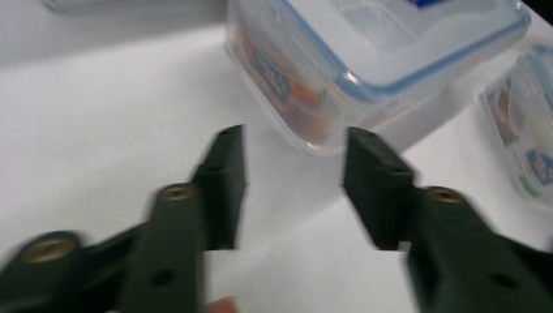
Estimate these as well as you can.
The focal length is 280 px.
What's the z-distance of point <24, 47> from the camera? Close to 0.159 metres.
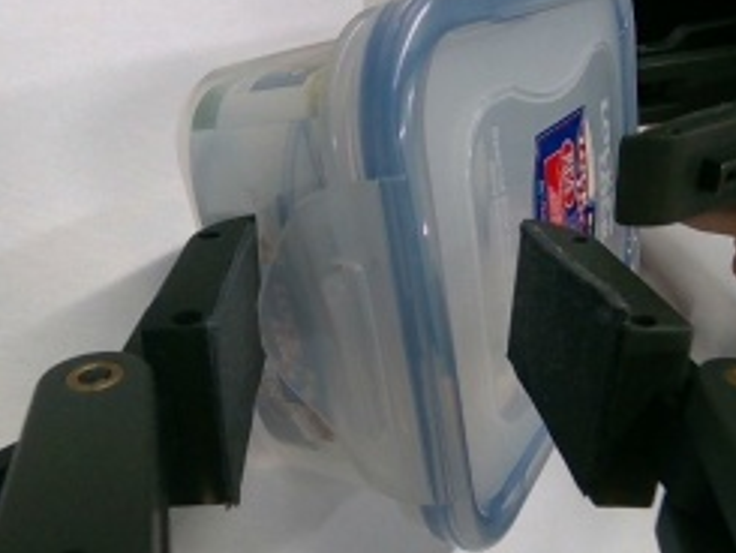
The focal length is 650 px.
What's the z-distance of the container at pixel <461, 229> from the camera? Close to 0.115 metres.
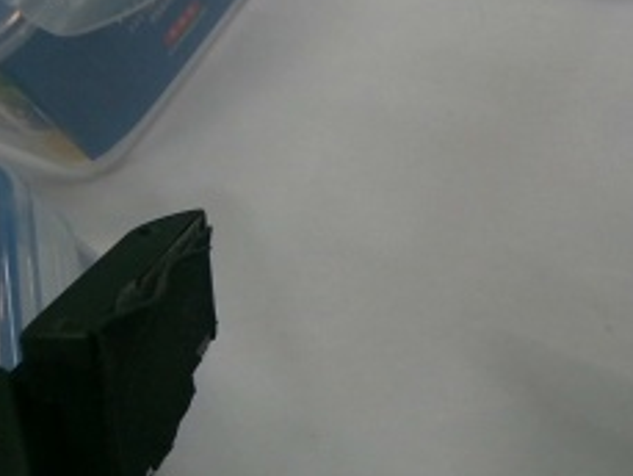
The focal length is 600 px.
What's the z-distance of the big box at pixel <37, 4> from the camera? Close to 0.158 metres.
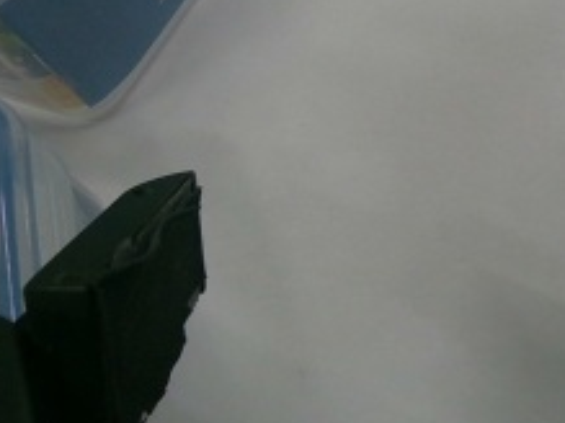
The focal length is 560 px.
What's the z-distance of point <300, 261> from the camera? Close to 0.155 metres.
